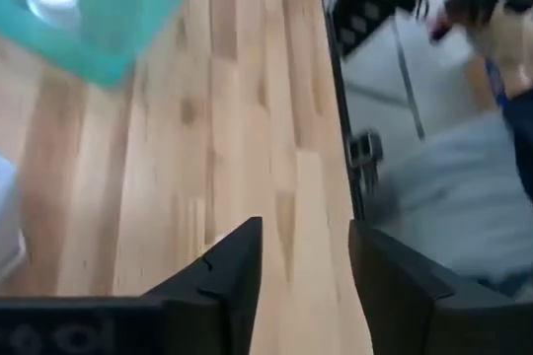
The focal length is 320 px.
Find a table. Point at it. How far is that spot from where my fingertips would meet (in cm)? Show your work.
Where the fingertips would meet: pixel (310, 236), depth ≈ 11.0 cm
Table: pixel (302, 286), depth ≈ 40.8 cm
Ahead = object depth − fingertip depth = 40.8 − 11.0 = 29.8 cm
Right of the fingertips ≈ 1.8 cm
Down from the fingertips ≈ 11.7 cm
Total distance = √(ahead² + right² + down²) = √(29.8² + 1.8² + 11.7²) = 32.1 cm
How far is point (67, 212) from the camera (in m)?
0.314
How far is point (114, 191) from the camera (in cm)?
34.3
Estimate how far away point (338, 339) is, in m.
0.404
